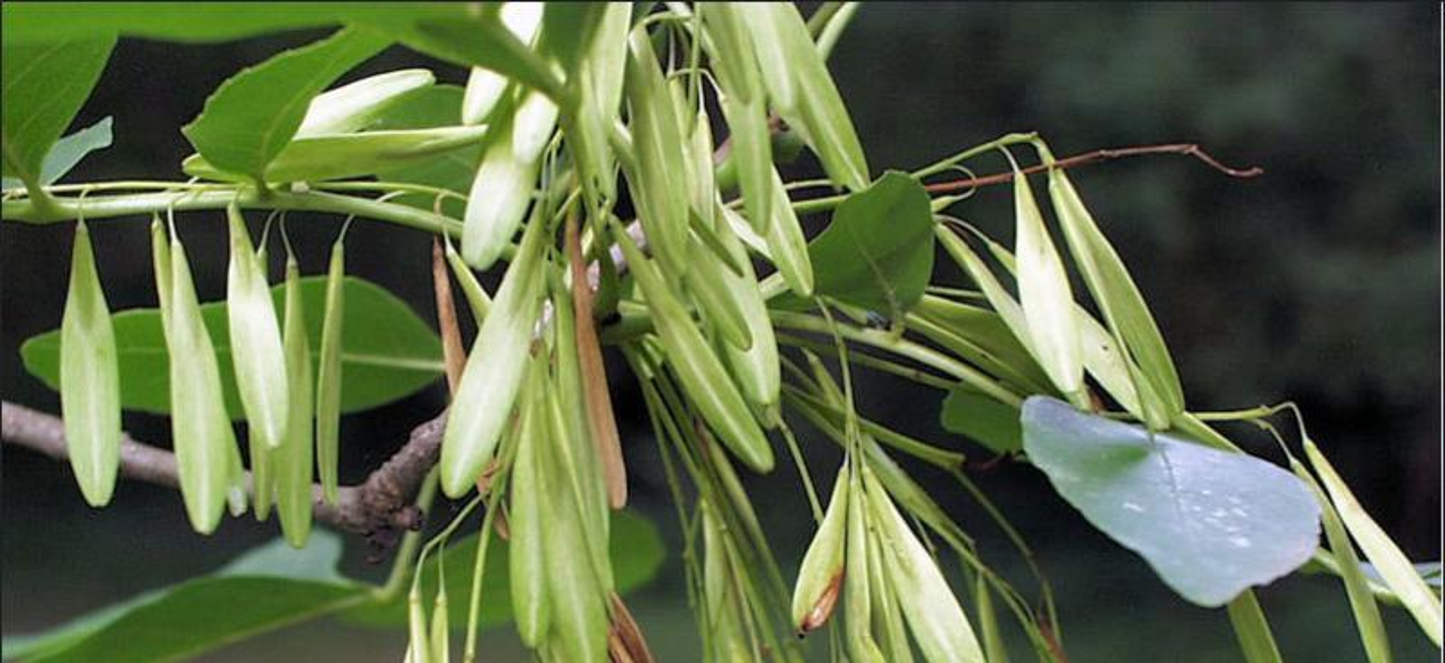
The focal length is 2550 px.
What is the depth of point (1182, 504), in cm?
30.2
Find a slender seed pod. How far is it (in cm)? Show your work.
Position in the image: (197, 405)
Edge pixels: (176, 239), (212, 528)
Size in the image = sqrt((212 - 176)^2 + (528 - 239)^2) = 291 px
Real size: about 3.5 cm
Distance from the camera = focal length * real size / size in the image = 2550 * 3.5 / 291 = 30.7 cm
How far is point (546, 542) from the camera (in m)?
0.299
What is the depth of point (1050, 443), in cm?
31.4
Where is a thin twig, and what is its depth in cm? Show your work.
Position in the image: (1097, 158)
Edge pixels: (923, 186), (1263, 168)
Size in the image = sqrt((1263 - 923)^2 + (186 - 168)^2) = 340 px
Real size: about 4.9 cm
Distance from the camera = focal length * real size / size in the image = 2550 * 4.9 / 340 = 36.8 cm
